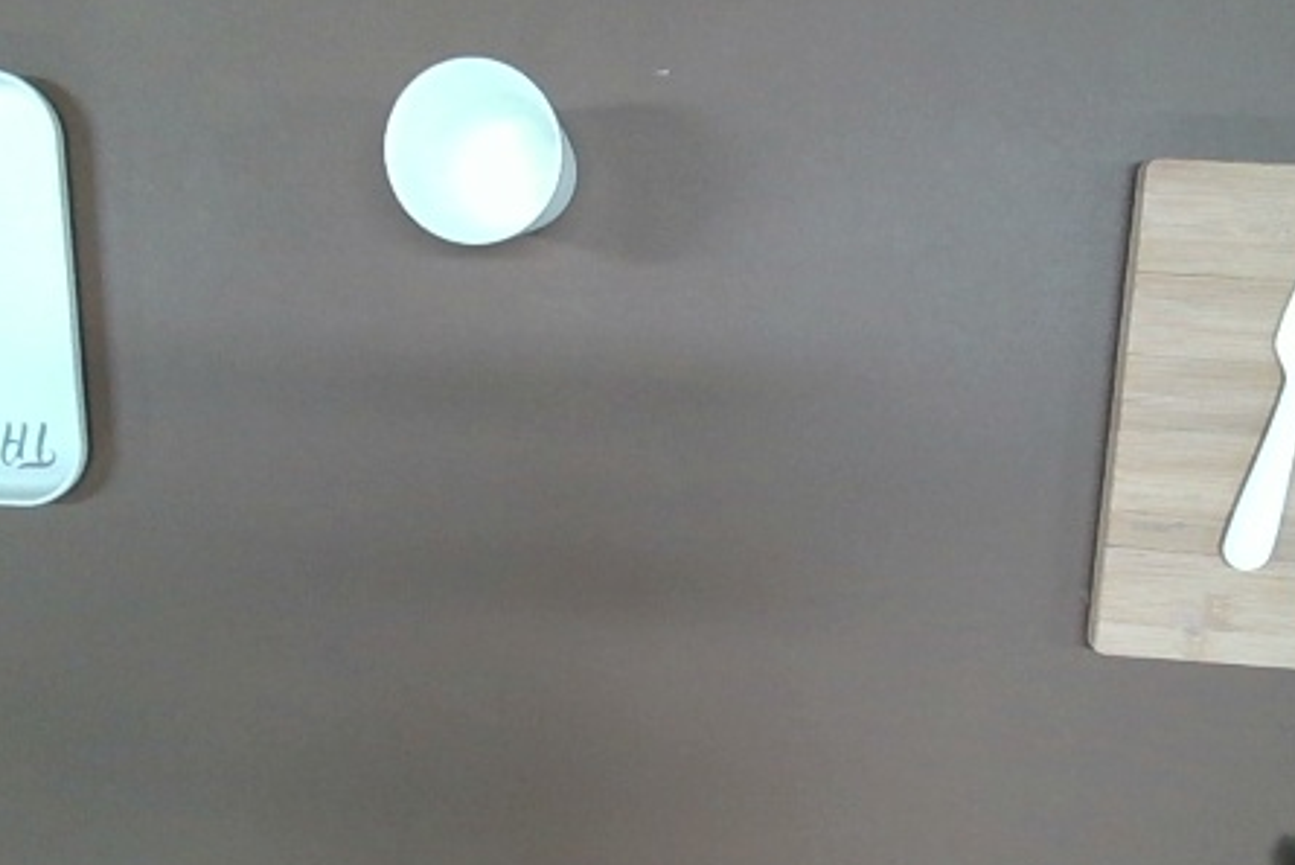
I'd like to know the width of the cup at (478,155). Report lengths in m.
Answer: about 0.077m
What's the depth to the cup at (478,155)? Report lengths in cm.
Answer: about 49.7cm
